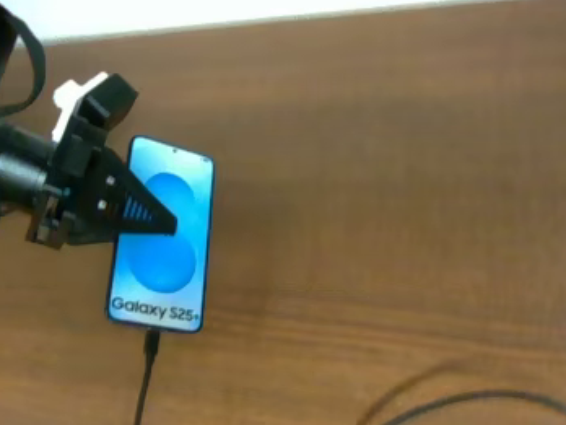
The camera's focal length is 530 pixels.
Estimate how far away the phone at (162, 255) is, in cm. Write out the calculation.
Real size ≈ 15.0 cm
Endpoints: (152, 326), (179, 149)
Size in the image = √((179 - 152)² + (326 - 149)²) = 179 px
Distance = focal length · real size / size in the image = 530 · 15.0 / 179 = 44.4 cm
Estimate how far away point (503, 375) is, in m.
0.378
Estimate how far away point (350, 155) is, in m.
0.519
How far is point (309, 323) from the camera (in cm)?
43.5
